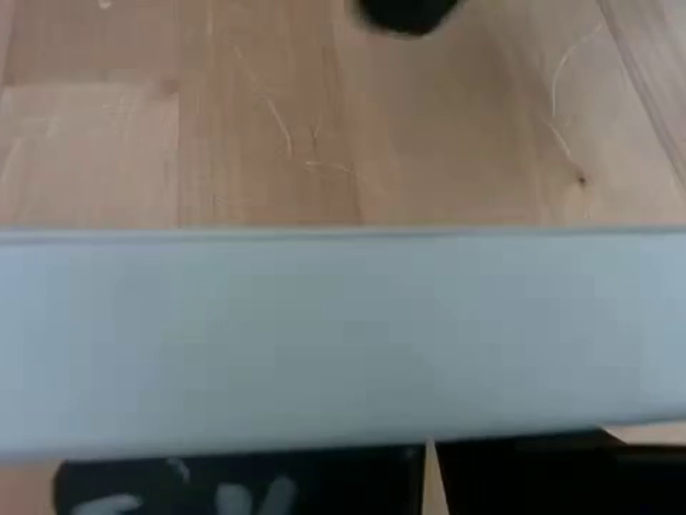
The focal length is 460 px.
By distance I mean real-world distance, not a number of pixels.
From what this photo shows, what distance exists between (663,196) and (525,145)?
4.3 centimetres

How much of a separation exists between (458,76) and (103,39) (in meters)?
0.105

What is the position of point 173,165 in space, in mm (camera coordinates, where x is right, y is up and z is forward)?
(-44, 24, 124)

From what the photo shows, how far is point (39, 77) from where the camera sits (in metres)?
0.132

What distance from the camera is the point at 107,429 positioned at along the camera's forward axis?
3.5cm

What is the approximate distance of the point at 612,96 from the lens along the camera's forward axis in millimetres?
140

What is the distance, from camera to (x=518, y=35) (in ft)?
0.483

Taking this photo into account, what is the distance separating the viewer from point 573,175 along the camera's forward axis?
12.9 cm

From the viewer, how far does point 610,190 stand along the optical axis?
0.128m

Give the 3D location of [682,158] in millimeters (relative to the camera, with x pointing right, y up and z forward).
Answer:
(103, 30, 134)

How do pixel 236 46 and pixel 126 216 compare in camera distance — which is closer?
pixel 126 216

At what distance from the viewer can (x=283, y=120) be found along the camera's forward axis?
0.428 ft

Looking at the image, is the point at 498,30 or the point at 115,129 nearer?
the point at 115,129

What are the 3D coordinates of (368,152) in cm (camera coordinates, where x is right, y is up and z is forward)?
(0.7, 2.9, 12.8)

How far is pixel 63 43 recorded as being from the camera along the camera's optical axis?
0.448 ft

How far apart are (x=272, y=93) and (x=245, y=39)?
0.022 meters

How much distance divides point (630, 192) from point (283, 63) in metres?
0.108

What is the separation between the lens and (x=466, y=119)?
13.4 cm

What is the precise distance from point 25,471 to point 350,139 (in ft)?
0.349

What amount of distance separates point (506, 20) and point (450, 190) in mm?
69
